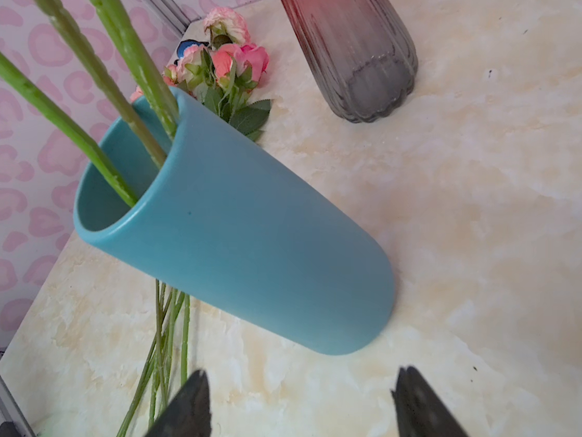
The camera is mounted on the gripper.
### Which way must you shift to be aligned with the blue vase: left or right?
left

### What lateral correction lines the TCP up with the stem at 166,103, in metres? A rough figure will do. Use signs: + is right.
-0.05

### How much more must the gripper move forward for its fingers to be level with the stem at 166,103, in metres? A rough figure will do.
0.07

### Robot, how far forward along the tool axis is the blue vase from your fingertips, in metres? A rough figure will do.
0.07

